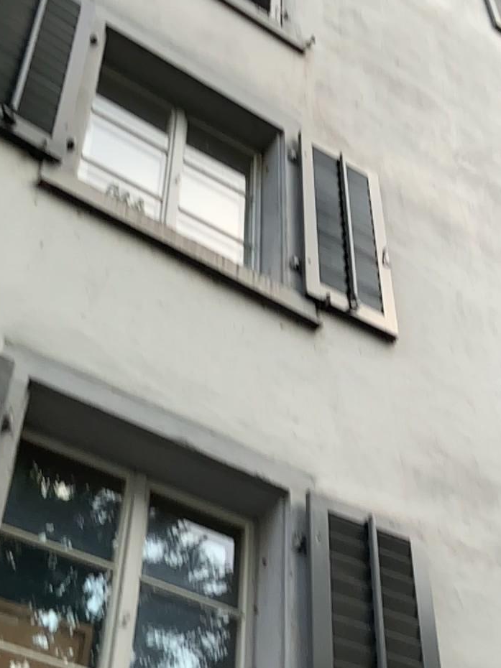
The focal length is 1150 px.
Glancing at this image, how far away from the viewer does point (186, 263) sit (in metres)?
5.03

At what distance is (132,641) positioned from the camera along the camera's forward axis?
382 centimetres

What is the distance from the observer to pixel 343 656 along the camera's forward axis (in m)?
4.00

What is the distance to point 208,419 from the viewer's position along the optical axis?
4.42 meters

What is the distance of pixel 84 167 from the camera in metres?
4.98

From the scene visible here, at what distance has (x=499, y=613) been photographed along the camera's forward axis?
4679mm

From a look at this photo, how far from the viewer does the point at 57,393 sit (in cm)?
409

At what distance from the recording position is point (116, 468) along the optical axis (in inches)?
168

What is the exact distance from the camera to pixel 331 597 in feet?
13.6
